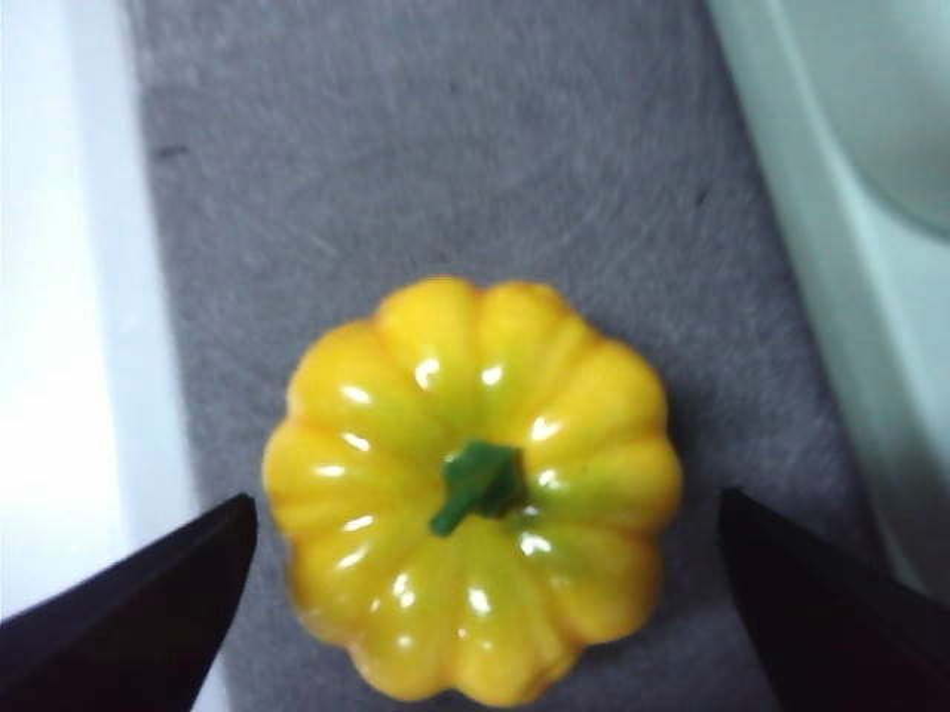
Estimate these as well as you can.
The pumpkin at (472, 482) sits 17 millimeters from the gripper's fingertips.
